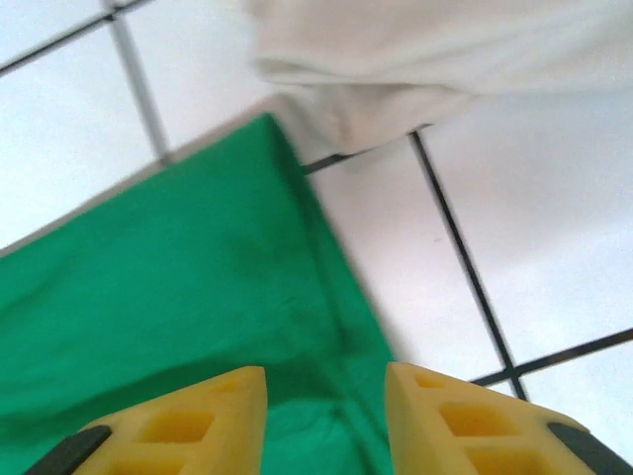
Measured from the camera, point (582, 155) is 14 cm away.
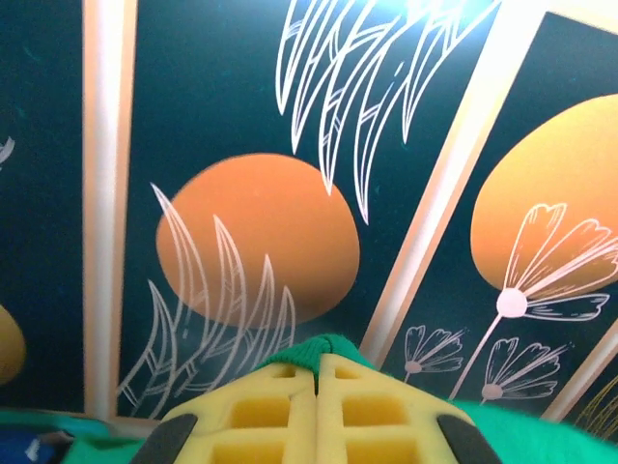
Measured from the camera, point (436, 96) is 37 cm away.
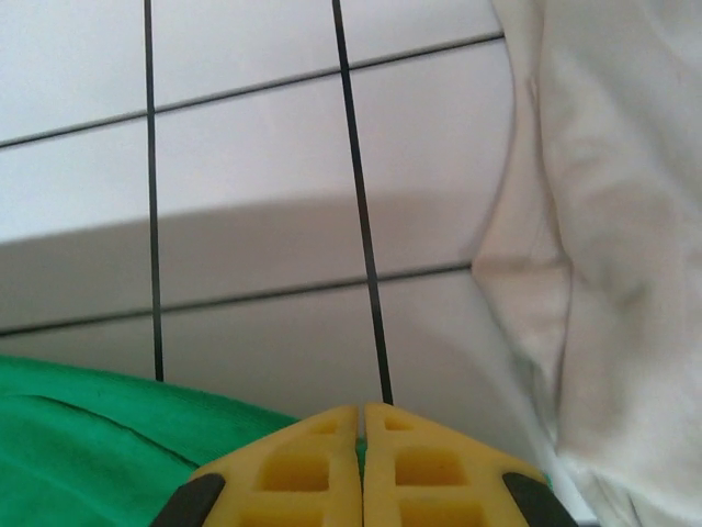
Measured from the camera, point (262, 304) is 19 cm away.
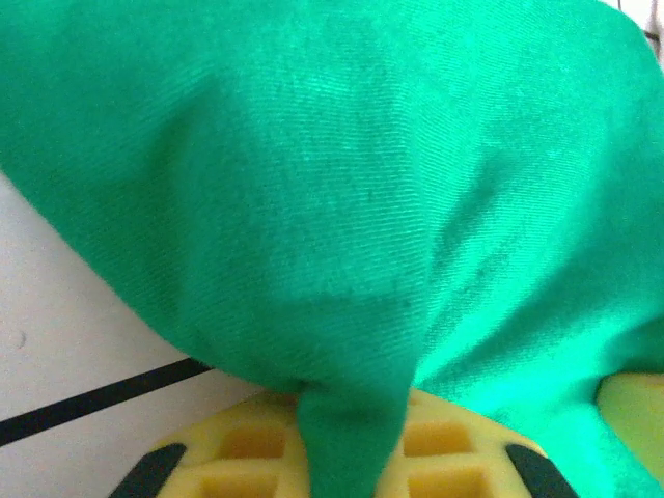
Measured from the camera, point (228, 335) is 6 cm away.
